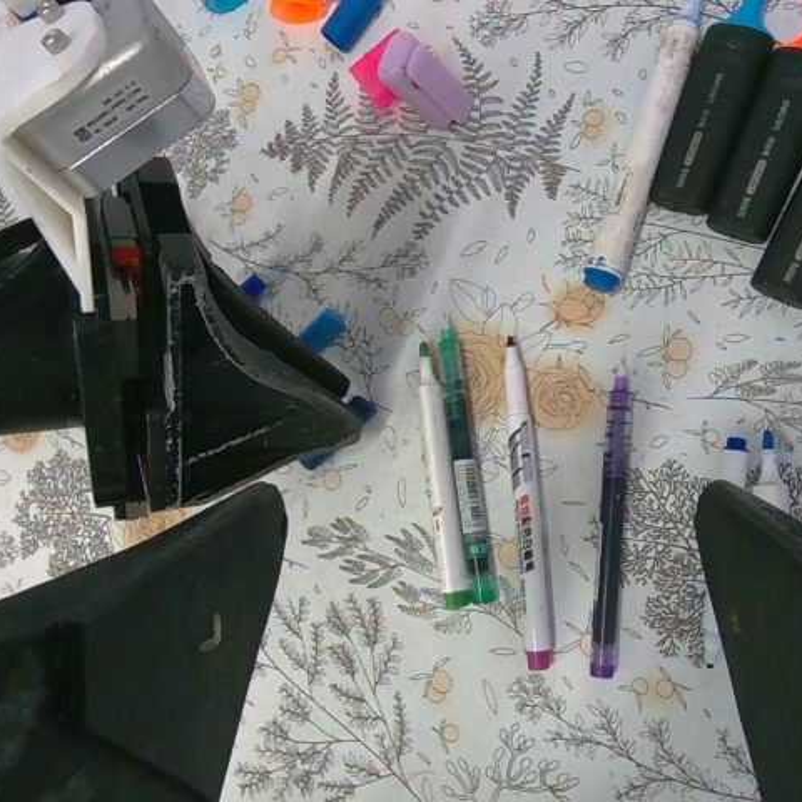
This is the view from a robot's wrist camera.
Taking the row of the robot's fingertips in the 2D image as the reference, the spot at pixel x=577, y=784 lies below it.
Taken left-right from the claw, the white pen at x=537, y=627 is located 2 cm to the right.
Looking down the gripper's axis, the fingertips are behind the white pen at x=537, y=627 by 3 cm.
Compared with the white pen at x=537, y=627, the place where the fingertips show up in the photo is higher.
